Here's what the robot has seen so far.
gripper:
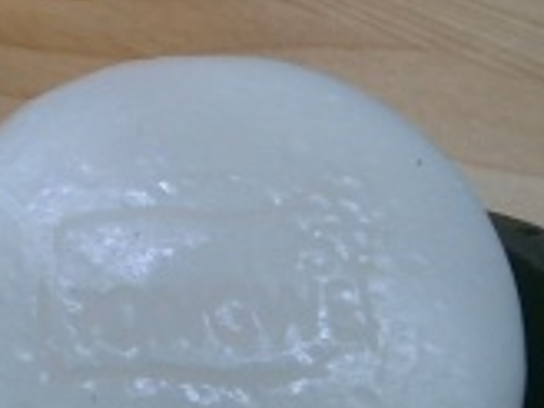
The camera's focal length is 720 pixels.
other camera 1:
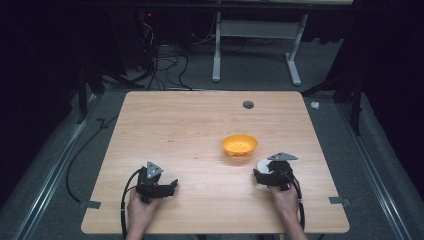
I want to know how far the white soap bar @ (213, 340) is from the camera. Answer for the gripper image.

~0.066 m

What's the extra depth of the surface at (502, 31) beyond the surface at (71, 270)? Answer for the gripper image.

~0.079 m

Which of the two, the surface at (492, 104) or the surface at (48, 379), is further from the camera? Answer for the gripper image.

the surface at (492, 104)

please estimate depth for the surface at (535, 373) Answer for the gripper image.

~0.086 m

